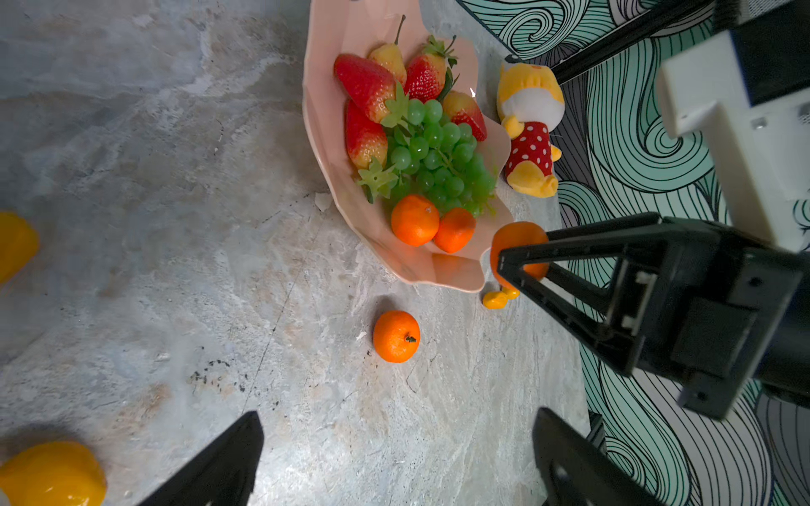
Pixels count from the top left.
- If the robot must leave behind whichever item appears nearer the top of the photo, which of the strawberry @ column 460, row 106 or the tangerine @ column 398, row 336 does it take?
- The tangerine.
- Cutting away the image from the top down, is the strawberry @ column 460, row 106 gone before the tangerine @ column 398, row 336?
- Yes.
